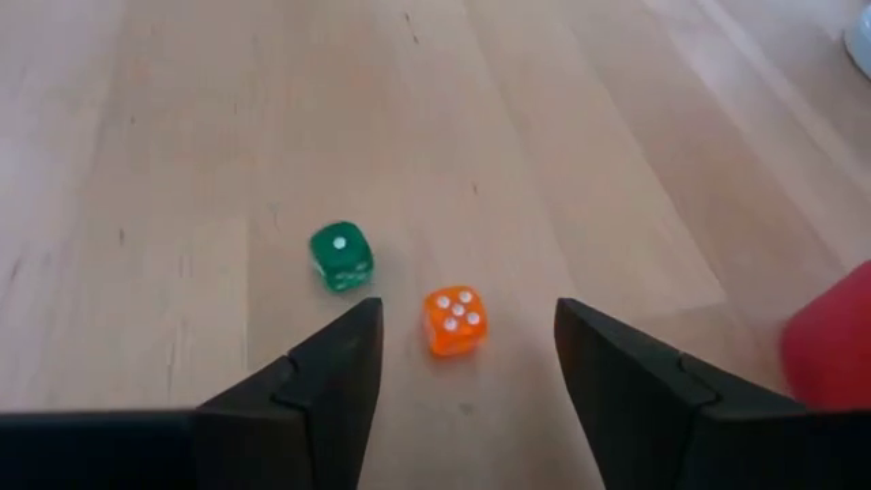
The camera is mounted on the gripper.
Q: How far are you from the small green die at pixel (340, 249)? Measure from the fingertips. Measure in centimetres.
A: 4.0
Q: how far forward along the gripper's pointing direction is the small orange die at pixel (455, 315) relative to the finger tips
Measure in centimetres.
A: 0.7
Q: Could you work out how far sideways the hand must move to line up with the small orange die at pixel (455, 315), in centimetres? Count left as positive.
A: +0.5
